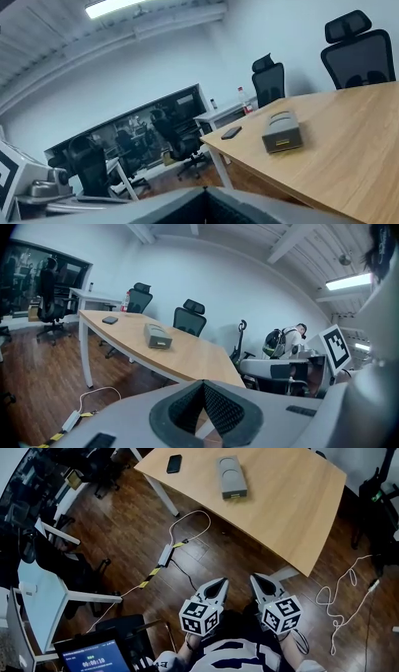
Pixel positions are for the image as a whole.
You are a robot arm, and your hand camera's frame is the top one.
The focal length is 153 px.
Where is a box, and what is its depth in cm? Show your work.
Location: (283, 133)
Endpoints: (262, 136), (299, 127)
Span in pixels = sqrt((299 - 262)^2 + (136 - 127)^2) = 38 px
True span: about 11.5 cm
Depth = focal length * true span / span in pixels = 153 * 11.5 / 38 = 46.3 cm
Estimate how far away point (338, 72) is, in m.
0.904
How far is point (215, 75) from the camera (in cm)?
312.0
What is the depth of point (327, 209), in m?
0.200
